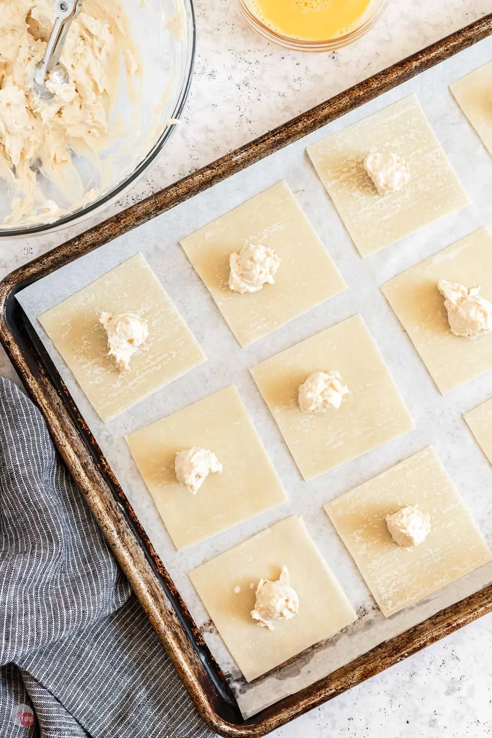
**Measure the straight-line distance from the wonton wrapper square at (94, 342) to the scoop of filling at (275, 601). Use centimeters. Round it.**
Taking depth into account, the wonton wrapper square at (94, 342) and the scoop of filling at (275, 601) are 21cm apart.

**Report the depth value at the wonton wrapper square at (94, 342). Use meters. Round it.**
From where the picture was taken, the wonton wrapper square at (94, 342) is about 0.61m away.

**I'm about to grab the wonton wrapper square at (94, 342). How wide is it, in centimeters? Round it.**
Width-wise, the wonton wrapper square at (94, 342) comes in at 9cm.

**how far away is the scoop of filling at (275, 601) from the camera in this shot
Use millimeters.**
The scoop of filling at (275, 601) lies at roughly 592mm from the camera.

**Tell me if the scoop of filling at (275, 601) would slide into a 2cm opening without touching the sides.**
no

